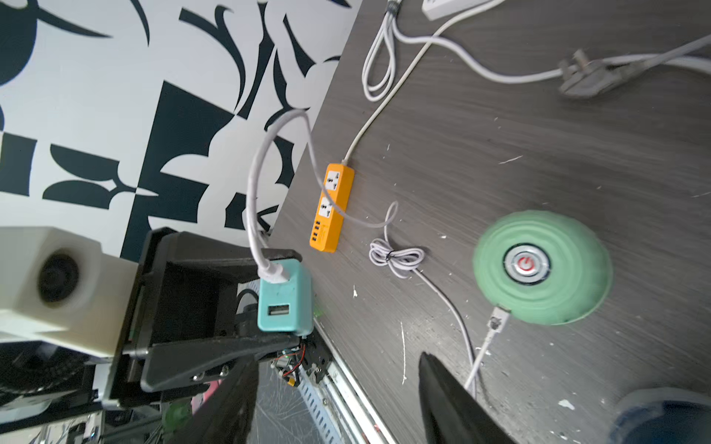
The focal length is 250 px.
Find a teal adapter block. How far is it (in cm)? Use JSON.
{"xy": [285, 312], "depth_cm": 14.7}
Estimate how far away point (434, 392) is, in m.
0.08
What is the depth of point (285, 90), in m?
0.58
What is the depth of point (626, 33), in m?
0.24
